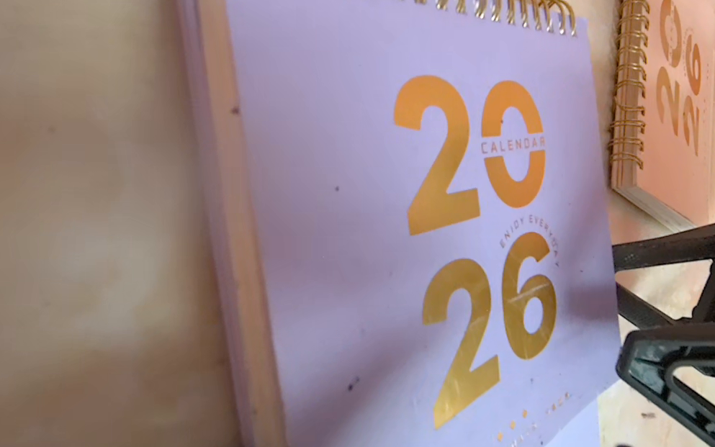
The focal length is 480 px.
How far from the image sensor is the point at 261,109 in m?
0.091

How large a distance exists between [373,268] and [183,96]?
4.9cm

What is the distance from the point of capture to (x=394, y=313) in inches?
4.32

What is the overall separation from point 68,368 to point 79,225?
22mm

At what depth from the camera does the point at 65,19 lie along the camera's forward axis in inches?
3.30

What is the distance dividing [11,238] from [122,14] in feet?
0.127

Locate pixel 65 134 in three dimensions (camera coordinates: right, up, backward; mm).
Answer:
(-46, 14, -85)

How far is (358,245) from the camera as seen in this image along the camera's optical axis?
4.08 inches

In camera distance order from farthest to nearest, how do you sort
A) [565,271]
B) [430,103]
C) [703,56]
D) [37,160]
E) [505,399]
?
[703,56] > [565,271] > [505,399] > [430,103] > [37,160]

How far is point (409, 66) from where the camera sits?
4.41 inches

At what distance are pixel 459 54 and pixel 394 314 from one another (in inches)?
2.58

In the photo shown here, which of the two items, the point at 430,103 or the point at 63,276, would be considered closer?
the point at 63,276

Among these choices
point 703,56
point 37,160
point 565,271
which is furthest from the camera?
point 703,56

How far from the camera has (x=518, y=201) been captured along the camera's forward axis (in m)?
0.140

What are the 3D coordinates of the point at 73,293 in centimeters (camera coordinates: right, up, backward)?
(-4.5, -1.0, -8.7)

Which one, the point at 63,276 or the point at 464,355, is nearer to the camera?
the point at 63,276

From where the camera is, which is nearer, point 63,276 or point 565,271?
point 63,276

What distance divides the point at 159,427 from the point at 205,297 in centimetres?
2.3

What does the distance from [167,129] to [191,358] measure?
4.1cm

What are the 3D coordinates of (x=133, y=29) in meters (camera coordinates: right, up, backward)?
(-0.039, 0.032, -0.090)

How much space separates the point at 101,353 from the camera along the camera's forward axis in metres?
0.089

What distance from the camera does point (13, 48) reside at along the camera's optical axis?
0.263 feet

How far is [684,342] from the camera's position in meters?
0.141
